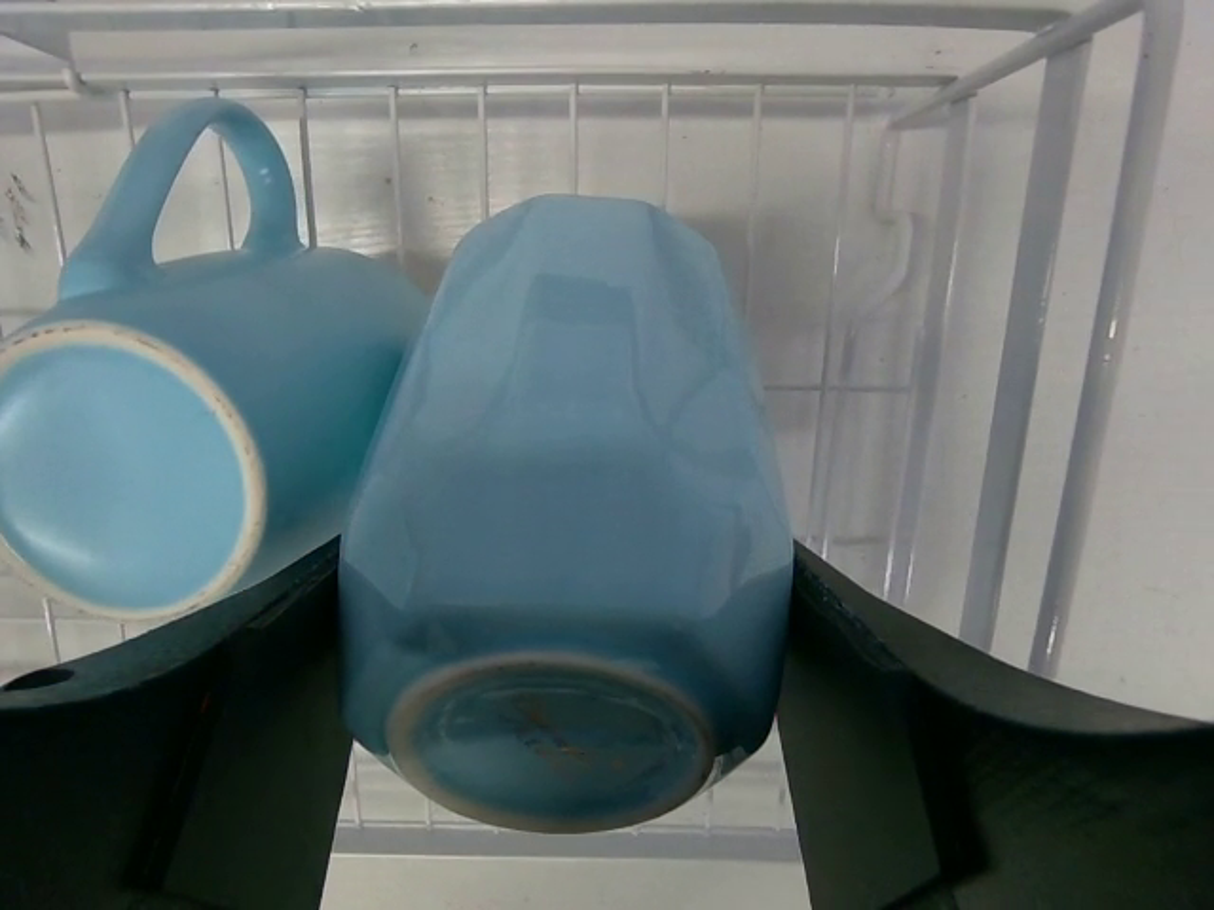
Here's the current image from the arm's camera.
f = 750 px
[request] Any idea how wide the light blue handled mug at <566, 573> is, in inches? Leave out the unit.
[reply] 2.5
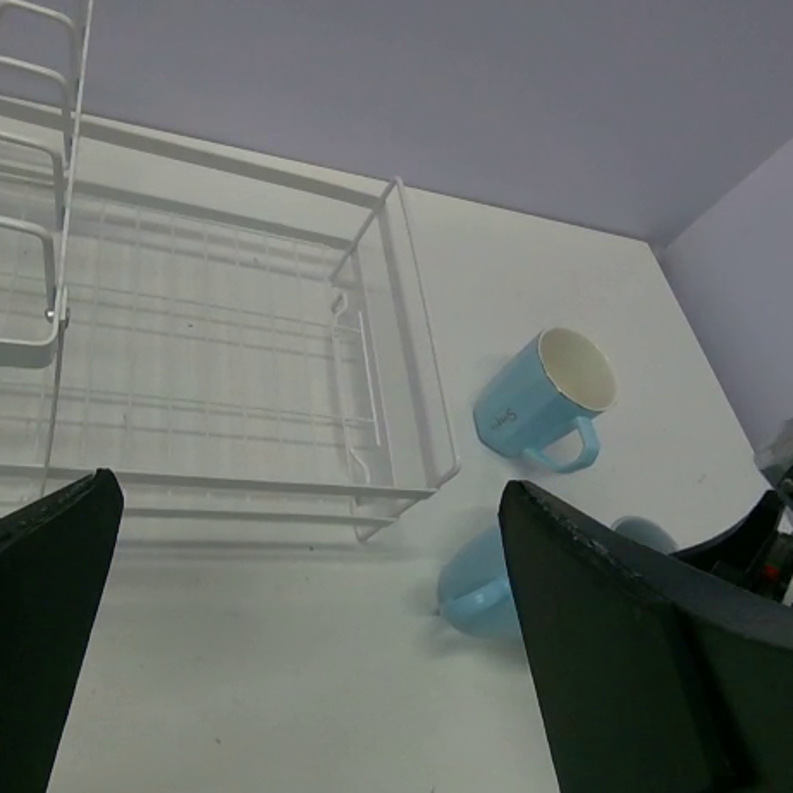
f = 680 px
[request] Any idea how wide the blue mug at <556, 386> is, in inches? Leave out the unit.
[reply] 3.9
